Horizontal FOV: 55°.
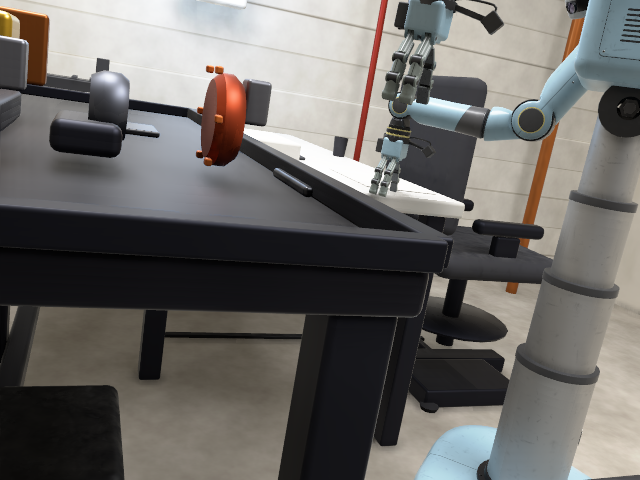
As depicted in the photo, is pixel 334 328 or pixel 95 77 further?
pixel 95 77

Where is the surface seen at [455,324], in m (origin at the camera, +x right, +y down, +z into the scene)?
(0.511, 0.318, 2.301)

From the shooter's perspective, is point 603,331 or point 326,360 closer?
point 326,360

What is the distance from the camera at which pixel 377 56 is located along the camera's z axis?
3222mm

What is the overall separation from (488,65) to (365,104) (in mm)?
920

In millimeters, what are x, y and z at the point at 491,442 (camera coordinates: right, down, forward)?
(418, 494, 1490)

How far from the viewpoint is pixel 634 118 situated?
1093mm

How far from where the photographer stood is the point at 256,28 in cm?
315.6

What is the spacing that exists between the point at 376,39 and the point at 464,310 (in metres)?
1.541

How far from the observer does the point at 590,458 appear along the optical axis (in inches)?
79.37

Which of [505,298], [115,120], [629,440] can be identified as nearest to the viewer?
[115,120]

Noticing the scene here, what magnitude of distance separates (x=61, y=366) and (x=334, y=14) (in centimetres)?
225.2

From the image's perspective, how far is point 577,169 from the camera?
4.102m

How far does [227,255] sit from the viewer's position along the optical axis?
464 millimetres

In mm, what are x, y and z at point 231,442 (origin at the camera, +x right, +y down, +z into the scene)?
(-256, 585, 1765)

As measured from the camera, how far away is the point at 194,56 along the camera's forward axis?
309.1 cm

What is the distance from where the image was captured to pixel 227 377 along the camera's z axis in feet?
7.043

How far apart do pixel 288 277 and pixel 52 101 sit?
4.642ft

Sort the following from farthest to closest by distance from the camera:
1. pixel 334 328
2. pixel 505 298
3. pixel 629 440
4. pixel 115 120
pixel 505 298
pixel 629 440
pixel 115 120
pixel 334 328

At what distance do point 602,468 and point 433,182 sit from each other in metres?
1.072

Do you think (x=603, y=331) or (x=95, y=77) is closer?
(x=95, y=77)

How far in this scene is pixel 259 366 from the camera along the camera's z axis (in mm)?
2272

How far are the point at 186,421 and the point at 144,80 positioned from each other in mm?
1866
